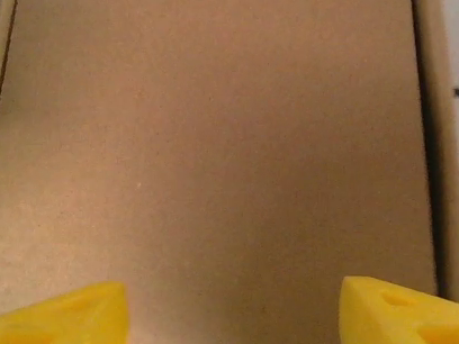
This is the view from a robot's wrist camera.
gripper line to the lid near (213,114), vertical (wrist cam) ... 0.018m up
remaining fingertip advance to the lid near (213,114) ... 0.059m
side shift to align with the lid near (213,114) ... 0.005m to the left
